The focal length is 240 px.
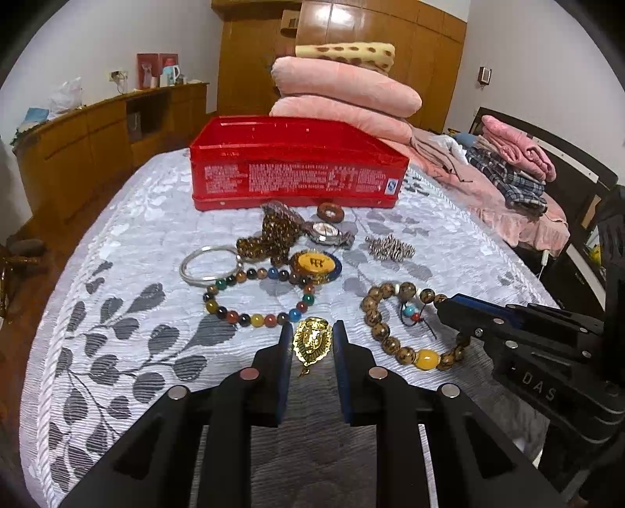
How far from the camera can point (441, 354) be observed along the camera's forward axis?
13.6 cm

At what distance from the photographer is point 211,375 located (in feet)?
0.365

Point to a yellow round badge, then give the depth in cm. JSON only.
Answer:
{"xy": [313, 264], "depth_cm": 17.9}

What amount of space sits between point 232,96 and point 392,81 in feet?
11.017

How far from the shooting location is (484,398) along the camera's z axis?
11.2cm

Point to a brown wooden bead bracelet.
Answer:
(375,317)

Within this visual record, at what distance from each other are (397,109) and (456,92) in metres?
2.833

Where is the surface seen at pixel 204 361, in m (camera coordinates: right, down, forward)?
(-0.060, 0.053, 0.116)

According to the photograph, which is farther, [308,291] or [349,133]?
[349,133]

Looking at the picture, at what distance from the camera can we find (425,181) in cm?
40.7

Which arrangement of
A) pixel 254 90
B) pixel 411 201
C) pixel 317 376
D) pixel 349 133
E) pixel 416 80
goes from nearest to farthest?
pixel 317 376 → pixel 411 201 → pixel 349 133 → pixel 416 80 → pixel 254 90

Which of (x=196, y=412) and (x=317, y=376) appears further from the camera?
(x=317, y=376)

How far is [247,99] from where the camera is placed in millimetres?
3018

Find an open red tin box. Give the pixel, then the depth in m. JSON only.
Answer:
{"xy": [297, 180], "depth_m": 0.231}

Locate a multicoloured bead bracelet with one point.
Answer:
[250,317]

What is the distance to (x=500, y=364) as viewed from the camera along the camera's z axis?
0.256ft

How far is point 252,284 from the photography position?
0.165 meters

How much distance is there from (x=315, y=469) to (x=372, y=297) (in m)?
0.116

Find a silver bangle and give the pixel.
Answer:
(207, 266)

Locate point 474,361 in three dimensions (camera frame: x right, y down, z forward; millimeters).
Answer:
(117, 69, 135)

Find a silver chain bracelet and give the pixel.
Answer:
(391, 246)

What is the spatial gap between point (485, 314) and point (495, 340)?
0.022 m

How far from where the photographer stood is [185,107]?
1736 mm
